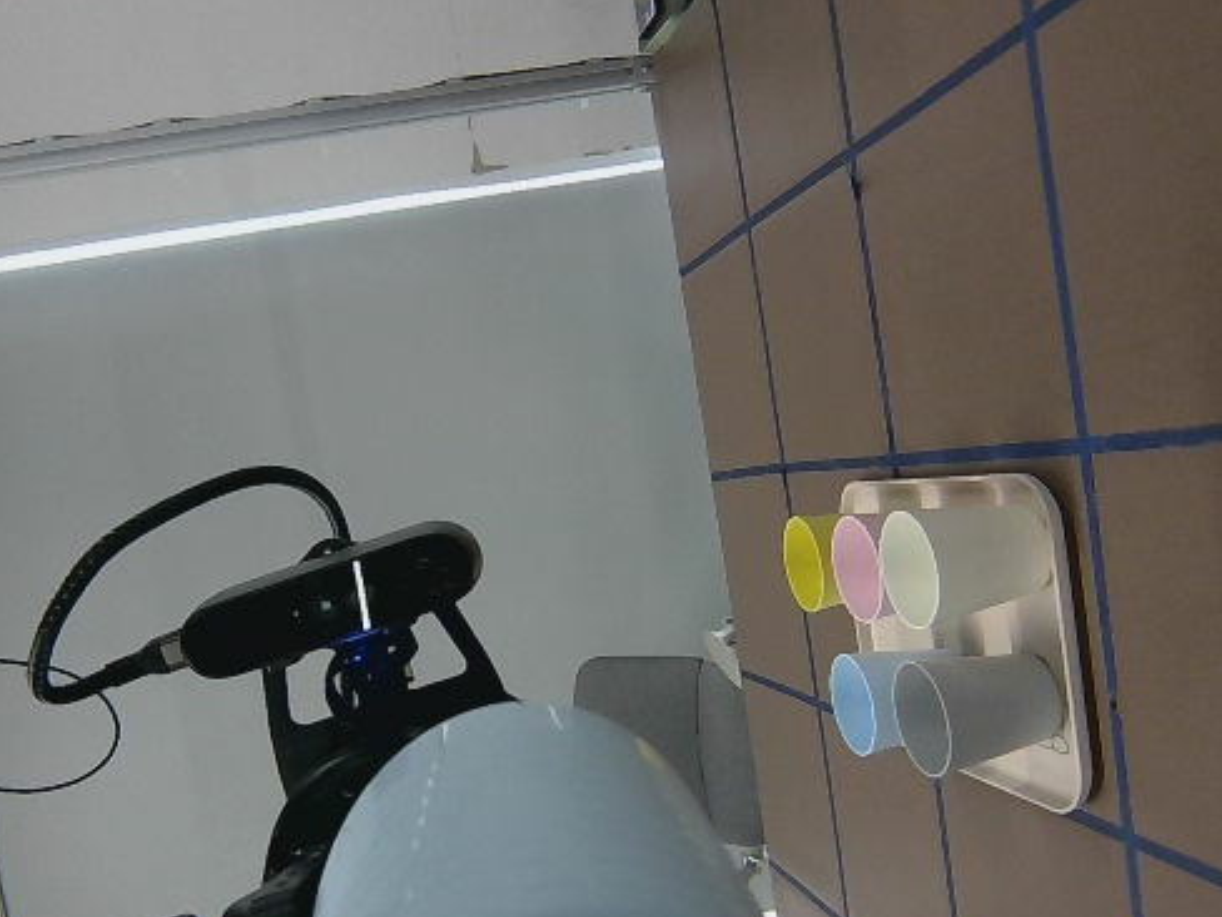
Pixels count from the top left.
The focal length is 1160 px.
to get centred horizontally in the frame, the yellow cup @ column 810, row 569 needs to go left.
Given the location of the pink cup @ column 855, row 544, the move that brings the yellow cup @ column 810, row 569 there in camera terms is 0cm to the right, 2cm up and 10cm back.
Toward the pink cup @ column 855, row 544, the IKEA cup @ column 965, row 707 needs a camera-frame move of 4cm to the left, 10cm up and 10cm forward.
